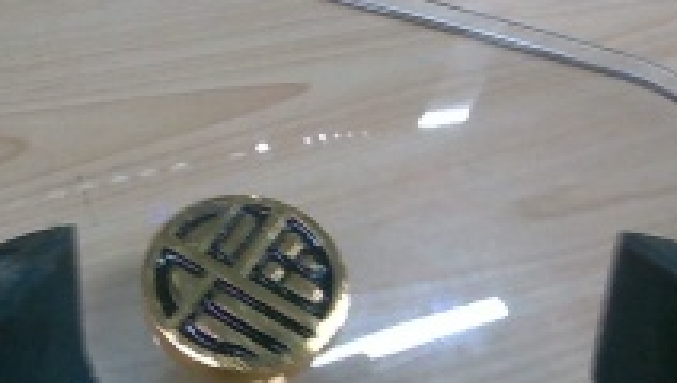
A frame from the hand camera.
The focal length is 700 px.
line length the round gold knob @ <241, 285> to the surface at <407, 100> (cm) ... 10
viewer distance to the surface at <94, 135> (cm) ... 16
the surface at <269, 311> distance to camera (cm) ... 11
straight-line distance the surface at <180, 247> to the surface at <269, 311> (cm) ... 2
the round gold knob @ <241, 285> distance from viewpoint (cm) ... 11
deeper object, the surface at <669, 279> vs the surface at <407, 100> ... surface at <407, 100>
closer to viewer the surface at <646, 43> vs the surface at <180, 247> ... surface at <180, 247>
